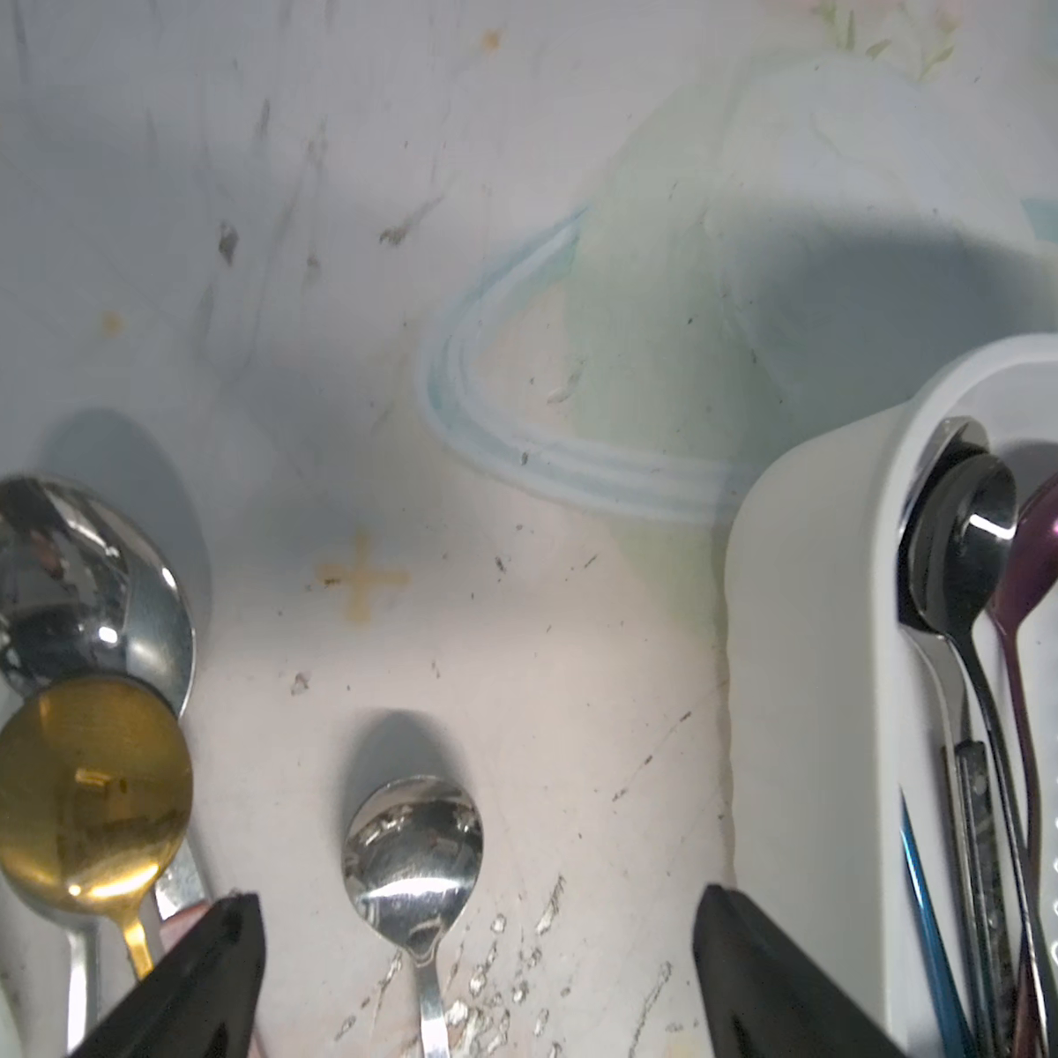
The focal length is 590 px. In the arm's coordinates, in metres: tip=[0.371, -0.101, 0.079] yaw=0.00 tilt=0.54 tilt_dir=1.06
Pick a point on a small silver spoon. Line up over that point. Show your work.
Small silver spoon: pixel (414, 846)
Spot straight below the gripper: (425, 774)
Error right in the image: about -0.003 m
Error up in the image: about -0.014 m
Image right, in the arm's axes = (cos(yaw), sin(yaw)) = (cos(0.00), sin(0.00)) = (1.000, 0.000)
Image up, in the arm's axes = (-sin(yaw), cos(yaw)) = (0.000, 1.000)
Move = error right * image right + error up * image up = -0.003 * (1.000, 0.000) + (-0.014) * (0.000, 1.000) = (-0.003, -0.014) m
New position = tip + move = (0.371, -0.101) + (-0.003, -0.014) = (0.368, -0.115) m
Distance to move = sqrt((-0.003)^2 + (-0.014)^2) = 0.014 m
Lined up already (within 0.02 m)? 0.014 < 0.02, so yes
